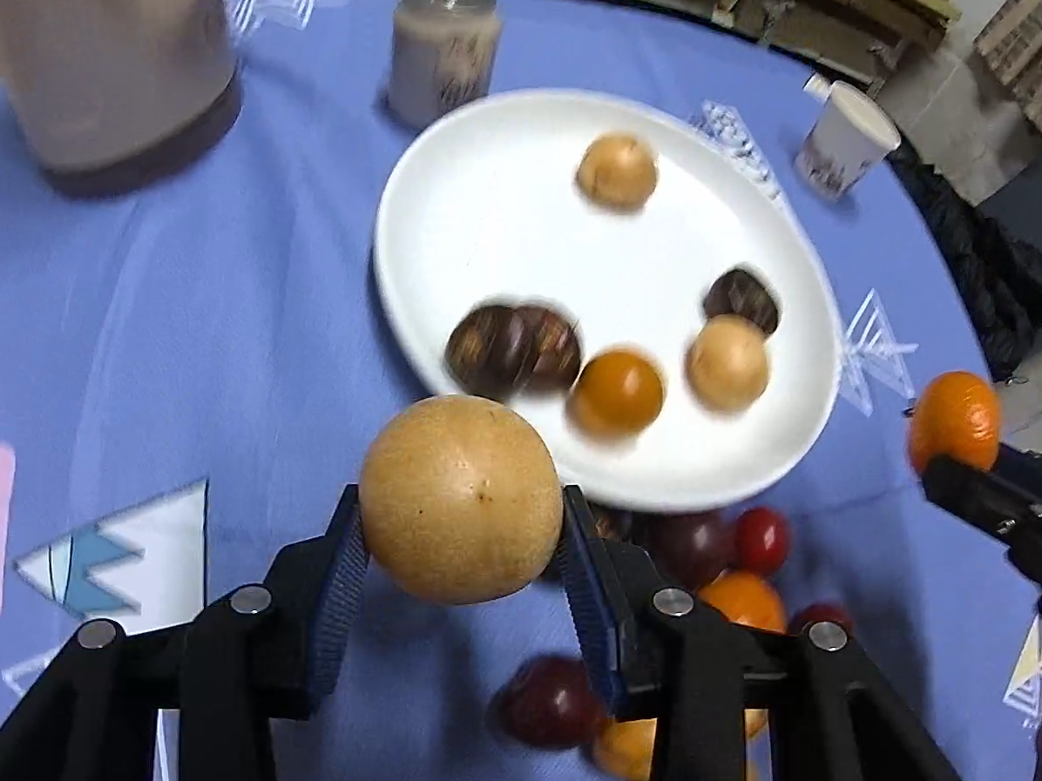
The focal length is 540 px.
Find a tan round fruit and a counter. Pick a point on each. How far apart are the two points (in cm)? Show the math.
Tan round fruit: pixel (460, 499), depth: about 10.1 cm
Counter: pixel (114, 312), depth: about 23.7 cm
Offset across the image: about 19.0 cm
Depth offset = 23.7 - 10.1 = 13.6 cm
Distance = sqrt(offset across the image^2 + depth offset^2) = sqrt(19.0^2 + 13.6^2) = 23.4 cm
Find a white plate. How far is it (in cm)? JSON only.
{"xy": [489, 207], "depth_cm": 28.8}
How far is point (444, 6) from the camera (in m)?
0.25
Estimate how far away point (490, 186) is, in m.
0.29
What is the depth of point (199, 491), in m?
0.21
